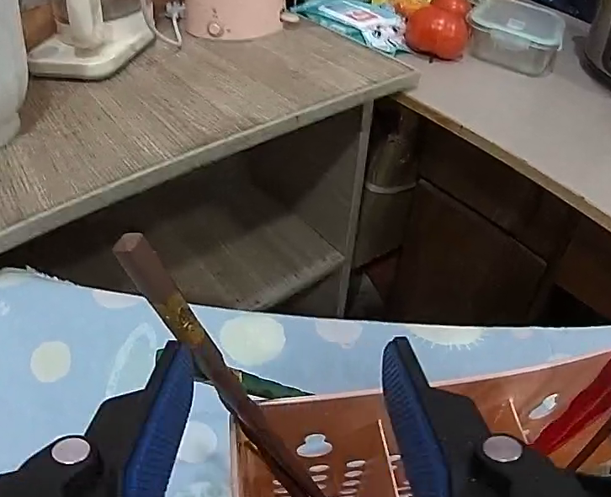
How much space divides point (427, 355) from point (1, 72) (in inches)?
17.60

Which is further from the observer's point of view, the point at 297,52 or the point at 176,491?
the point at 297,52

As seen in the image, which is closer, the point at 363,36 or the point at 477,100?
the point at 477,100

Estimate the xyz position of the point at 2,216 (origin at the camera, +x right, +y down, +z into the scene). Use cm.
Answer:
(-25.9, -2.4, 39.0)

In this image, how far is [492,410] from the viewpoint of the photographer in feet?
0.741

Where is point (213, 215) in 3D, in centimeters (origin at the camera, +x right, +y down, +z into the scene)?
(-16.5, -5.9, 92.1)

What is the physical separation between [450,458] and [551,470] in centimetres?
1.7

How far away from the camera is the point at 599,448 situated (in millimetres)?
225

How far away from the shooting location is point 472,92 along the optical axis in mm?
642

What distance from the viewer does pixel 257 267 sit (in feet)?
2.760

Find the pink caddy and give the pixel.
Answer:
[327,478]

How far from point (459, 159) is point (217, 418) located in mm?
567

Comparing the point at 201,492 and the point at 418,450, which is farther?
the point at 201,492

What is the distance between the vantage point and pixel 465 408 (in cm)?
8.9

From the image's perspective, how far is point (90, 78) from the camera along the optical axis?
562 millimetres

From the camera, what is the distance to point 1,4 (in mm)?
369

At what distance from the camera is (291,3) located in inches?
30.63

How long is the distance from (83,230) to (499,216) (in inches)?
27.20
